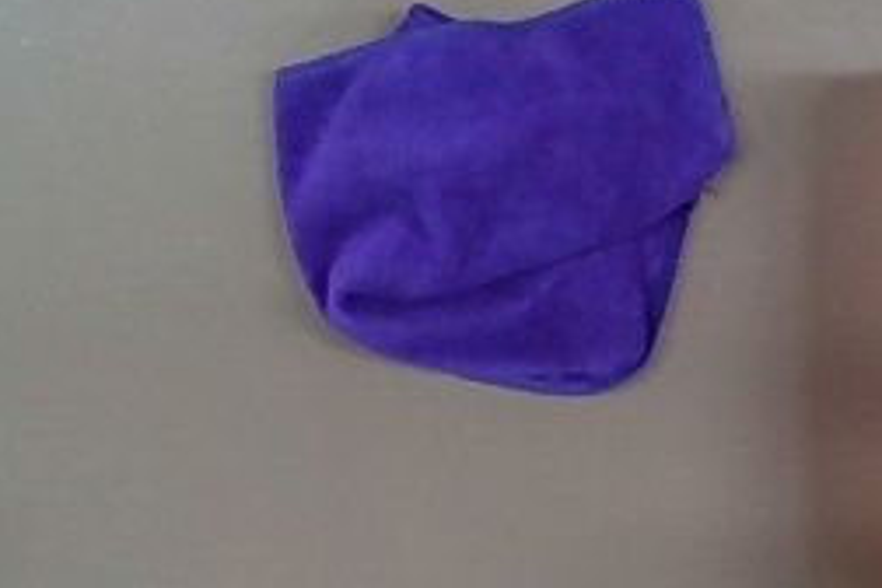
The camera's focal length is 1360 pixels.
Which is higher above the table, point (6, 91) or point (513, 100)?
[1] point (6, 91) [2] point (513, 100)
2
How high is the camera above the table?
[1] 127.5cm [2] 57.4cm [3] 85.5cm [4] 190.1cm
2
